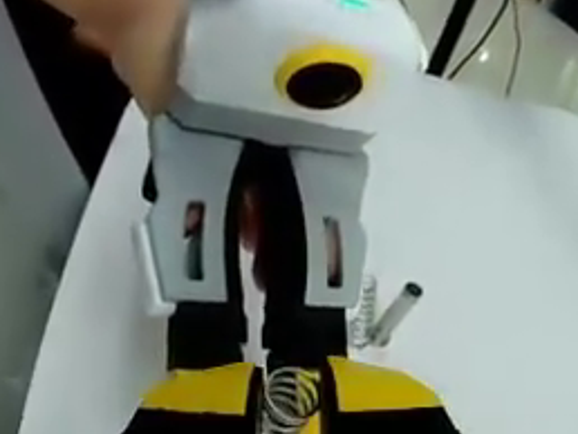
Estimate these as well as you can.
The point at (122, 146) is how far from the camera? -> 36.8 cm
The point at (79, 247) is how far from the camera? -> 29.4 cm
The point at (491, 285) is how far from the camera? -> 35.7 cm
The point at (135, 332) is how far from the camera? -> 26.6 cm
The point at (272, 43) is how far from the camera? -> 12.3 cm
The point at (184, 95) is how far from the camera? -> 14.2 cm
